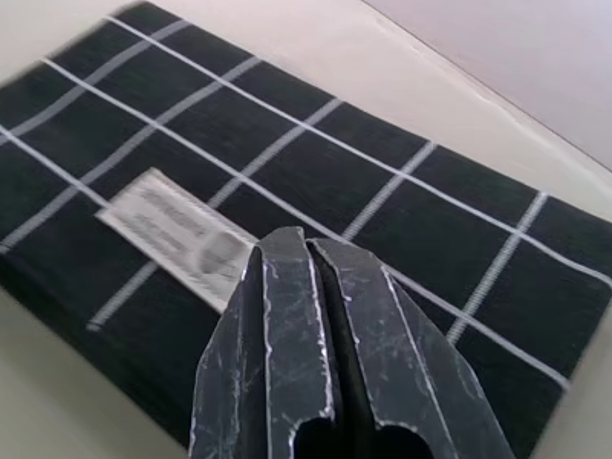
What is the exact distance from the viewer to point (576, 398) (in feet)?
0.513

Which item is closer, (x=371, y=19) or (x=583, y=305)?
(x=583, y=305)

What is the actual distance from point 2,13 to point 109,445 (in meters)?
0.183

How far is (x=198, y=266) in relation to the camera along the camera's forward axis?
6.47 inches

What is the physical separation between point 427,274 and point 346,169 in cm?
4.3

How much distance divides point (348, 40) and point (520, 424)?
15.0 centimetres

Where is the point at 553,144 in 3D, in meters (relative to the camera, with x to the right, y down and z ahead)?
(0.083, -0.029, 0.208)

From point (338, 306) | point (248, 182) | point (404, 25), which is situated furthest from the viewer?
point (404, 25)

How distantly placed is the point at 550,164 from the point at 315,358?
0.163m

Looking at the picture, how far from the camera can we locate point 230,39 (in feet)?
0.752

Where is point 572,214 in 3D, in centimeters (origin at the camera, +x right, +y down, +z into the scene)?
(8.1, -0.5, 19.1)

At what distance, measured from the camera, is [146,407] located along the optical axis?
0.149 meters

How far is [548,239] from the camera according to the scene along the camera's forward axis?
183mm

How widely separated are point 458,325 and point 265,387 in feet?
0.364

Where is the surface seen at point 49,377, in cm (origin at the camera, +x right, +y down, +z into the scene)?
(-6.6, 3.8, 15.3)

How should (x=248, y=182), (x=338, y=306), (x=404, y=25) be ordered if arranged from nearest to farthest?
(x=338, y=306)
(x=248, y=182)
(x=404, y=25)

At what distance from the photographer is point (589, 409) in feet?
0.511

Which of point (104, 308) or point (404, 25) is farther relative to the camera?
point (404, 25)

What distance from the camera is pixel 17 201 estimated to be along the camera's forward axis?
0.173 metres

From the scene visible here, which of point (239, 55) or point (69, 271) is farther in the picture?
point (239, 55)

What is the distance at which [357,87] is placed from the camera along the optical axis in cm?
21.7

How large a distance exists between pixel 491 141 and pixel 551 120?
0.027 meters

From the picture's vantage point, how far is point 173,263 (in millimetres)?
165
